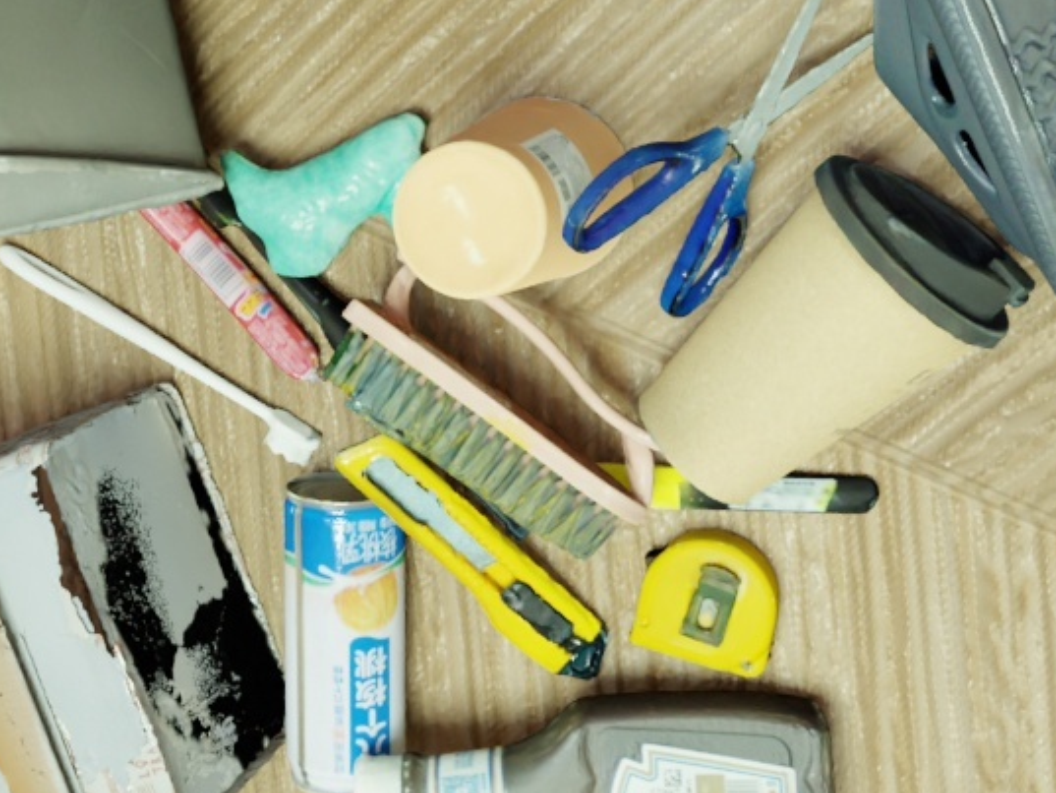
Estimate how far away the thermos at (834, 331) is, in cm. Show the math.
Edge pixels: (948, 200), (714, 502)
Real size across the view ≈ 14.8 cm
Apparent size = sqrt((948 - 714)^2 + (502 - 200)^2) = 382 px
Focal length ≈ 1800 px
Depth = focal length * real size / apparent size = 1800 * 14.8 / 382 = 69.7 cm
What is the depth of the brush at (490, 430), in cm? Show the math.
Edge pixels: (316, 315), (609, 538)
Real size across the view ≈ 15.1 cm
Apparent size = sqrt((609 - 316)^2 + (538 - 315)^2) = 368 px
Depth = focal length * real size / apparent size = 1800 * 15.1 / 368 = 73.9 cm
